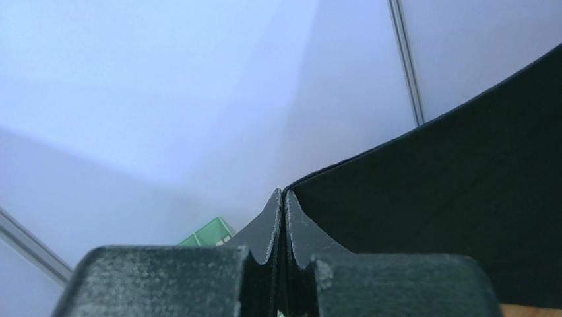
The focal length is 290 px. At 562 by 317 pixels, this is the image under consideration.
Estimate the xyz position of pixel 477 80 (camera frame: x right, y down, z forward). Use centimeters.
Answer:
(57.7, -24.3, 84.7)

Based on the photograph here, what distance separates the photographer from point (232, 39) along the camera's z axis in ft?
2.18

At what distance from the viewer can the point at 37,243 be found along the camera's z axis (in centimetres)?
65.9

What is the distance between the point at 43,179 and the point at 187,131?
12.74 inches

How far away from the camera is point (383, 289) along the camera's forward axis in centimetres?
3.1

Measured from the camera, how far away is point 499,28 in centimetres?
74.5

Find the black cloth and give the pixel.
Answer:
(449, 199)

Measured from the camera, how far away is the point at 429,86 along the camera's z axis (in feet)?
2.75

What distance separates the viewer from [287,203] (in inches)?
4.80

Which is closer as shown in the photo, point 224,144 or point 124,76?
point 124,76

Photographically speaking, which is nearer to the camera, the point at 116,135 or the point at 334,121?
the point at 116,135

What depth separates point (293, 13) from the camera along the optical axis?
25.56 inches

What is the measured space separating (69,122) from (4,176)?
0.561ft

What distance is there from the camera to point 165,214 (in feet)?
2.54

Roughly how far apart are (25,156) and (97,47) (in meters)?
0.28

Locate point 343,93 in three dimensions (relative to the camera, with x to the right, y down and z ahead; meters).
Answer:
(0.163, -0.190, 0.798)

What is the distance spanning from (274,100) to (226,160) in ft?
0.69

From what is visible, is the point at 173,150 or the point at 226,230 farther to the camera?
the point at 226,230
